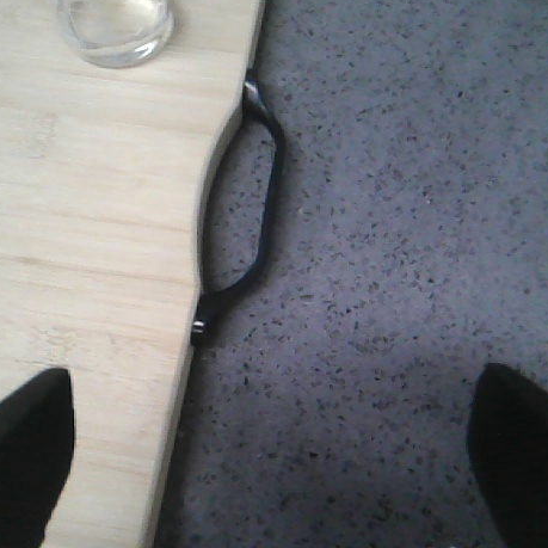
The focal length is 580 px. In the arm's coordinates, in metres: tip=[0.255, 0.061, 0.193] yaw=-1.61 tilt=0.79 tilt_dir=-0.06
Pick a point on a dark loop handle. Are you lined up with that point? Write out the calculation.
Dark loop handle: at (213, 302)
Where the gripper would land if lowered vertically: (282, 449)
Gap right in the image ≈ -0.022 m
Gap up in the image ≈ 0.045 m
Image right, in the arm's axes = (cos(yaw), sin(yaw)) = (cos(-1.61), sin(-1.61)) = (-0.039, -0.999)
Image up, in the arm's axes = (-sin(yaw), cos(yaw)) = (0.999, -0.039)
Move = gap right × image right + gap up × image up = -0.022 × (-0.039, -0.999) + 0.045 × (0.999, -0.039) = (0.046, 0.020) m
Goal = tip + move = (0.255, 0.061) + (0.046, 0.020) = (0.301, 0.081) m
Length of the move = √(0.046² + 0.020²) = 0.050 m
Lined up (within 0.02 m)? 0.050 ≥ 0.02, so no
